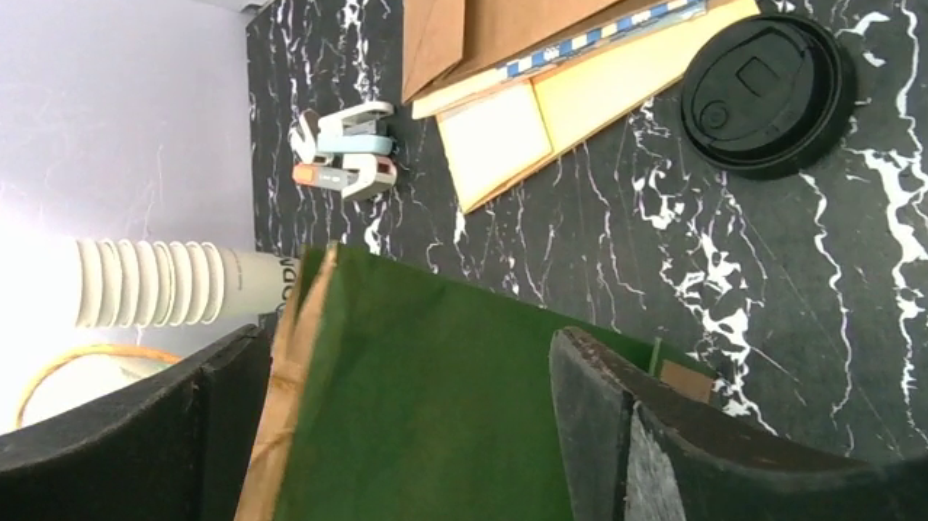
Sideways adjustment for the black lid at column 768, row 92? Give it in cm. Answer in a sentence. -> Relative to the jaws, the side-to-side position of the black lid at column 768, row 92 is 18.7 centimetres right.
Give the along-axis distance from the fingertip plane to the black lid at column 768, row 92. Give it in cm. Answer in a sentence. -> In the gripper's forward direction, the gap from the tips to the black lid at column 768, row 92 measures 20.1 centimetres.
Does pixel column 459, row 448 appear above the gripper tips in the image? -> No.
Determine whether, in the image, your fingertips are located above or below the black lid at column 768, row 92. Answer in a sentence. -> In the image, the fingertips are below the black lid at column 768, row 92.
